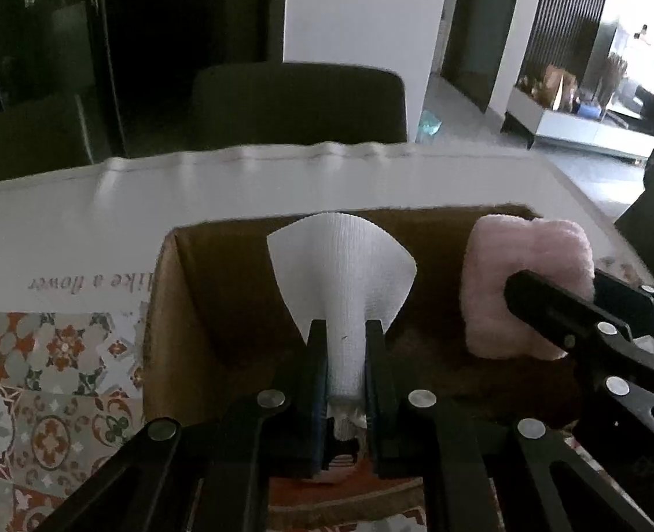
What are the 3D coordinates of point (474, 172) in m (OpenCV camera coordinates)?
(0.238, -0.148, 0.526)

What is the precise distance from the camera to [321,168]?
19.79 inches

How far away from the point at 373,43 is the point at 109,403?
1.352m

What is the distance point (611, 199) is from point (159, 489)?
2706 mm

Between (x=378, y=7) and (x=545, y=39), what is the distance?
1703 millimetres

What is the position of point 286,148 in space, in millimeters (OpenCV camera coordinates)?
(-64, -181, 529)

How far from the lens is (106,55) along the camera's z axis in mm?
1044

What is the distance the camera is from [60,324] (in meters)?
0.295

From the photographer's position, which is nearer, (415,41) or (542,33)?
(415,41)

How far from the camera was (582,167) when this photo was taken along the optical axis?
2.078m

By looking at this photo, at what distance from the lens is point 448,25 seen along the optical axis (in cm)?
275.2

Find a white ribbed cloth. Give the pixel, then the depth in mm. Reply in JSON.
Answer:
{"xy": [344, 276], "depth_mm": 122}

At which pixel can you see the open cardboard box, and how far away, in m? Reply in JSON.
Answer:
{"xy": [176, 310], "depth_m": 0.176}

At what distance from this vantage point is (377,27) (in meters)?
1.092

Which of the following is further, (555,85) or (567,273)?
(555,85)

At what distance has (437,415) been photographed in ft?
0.234

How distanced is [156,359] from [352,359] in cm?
8.8

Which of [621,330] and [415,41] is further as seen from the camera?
[415,41]

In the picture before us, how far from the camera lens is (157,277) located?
6.23 inches
